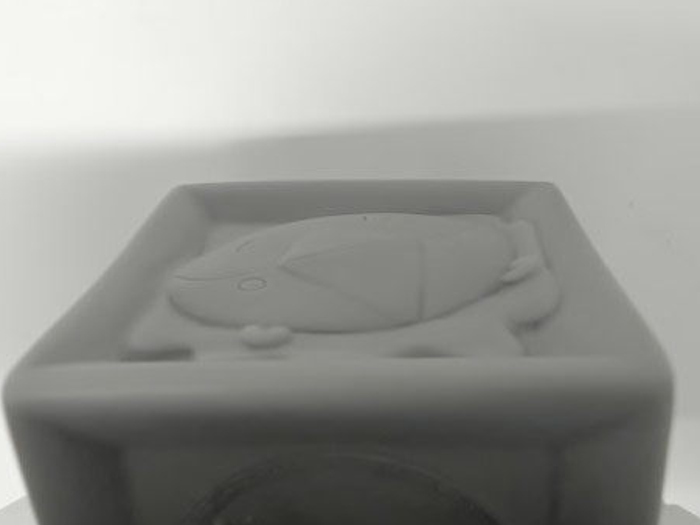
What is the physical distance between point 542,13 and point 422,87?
22 mm

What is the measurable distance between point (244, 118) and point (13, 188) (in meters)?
0.042

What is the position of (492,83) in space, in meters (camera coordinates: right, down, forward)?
(0.024, -0.030, 0.129)

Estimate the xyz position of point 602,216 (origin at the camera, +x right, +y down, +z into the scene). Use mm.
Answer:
(44, -8, 136)

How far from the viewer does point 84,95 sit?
0.434 ft

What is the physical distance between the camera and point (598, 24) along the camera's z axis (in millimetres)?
126

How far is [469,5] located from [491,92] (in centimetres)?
1.4

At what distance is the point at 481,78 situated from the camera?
0.423 feet

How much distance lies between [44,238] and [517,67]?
0.285ft

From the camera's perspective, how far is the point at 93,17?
0.421 feet

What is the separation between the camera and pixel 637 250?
13.7cm

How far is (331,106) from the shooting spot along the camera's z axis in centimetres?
13.1

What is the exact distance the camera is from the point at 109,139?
13.4 centimetres

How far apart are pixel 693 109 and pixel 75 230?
0.107 meters

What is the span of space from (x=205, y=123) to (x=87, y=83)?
0.067ft

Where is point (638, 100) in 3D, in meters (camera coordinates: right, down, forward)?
(0.048, -0.027, 0.129)

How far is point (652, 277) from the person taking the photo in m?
0.138

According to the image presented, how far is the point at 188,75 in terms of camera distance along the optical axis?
13.1 cm
